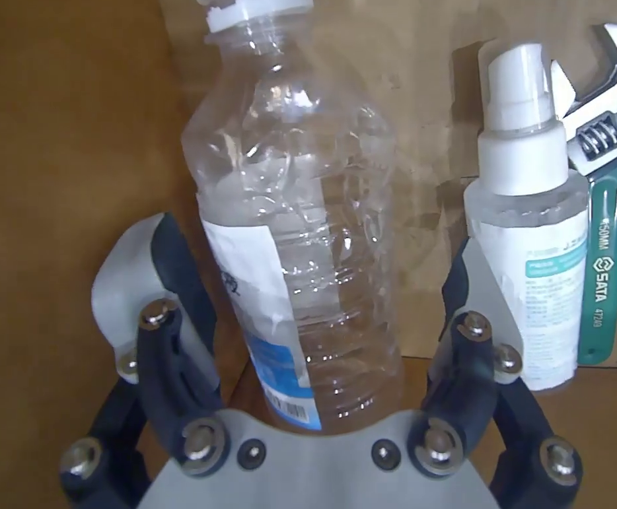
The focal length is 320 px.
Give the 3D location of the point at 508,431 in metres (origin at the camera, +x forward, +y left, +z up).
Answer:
(0.077, -0.050, -0.045)

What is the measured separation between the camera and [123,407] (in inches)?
3.20

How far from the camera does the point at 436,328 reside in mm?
172

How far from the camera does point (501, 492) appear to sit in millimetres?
69

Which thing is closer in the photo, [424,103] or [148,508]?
[148,508]

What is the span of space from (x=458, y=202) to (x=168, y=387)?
123 mm

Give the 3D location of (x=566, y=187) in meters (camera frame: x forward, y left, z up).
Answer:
(0.090, -0.080, 0.020)

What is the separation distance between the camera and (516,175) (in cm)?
9.0

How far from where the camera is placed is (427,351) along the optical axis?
18.3 cm

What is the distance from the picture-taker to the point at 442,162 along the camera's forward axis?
0.405 feet

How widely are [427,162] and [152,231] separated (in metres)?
0.106

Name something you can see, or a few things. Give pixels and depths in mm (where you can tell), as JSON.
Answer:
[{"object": "adjustable wrench", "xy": [612, 144], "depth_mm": 95}, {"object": "clear water bottle", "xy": [283, 158]}, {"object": "small white spray bottle", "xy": [526, 251], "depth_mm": 96}]

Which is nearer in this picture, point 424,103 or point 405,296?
point 424,103

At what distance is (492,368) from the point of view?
0.077 meters

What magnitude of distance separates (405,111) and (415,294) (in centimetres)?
9.0

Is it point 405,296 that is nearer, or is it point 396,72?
point 396,72

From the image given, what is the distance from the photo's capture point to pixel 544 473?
0.211ft

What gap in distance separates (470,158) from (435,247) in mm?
43
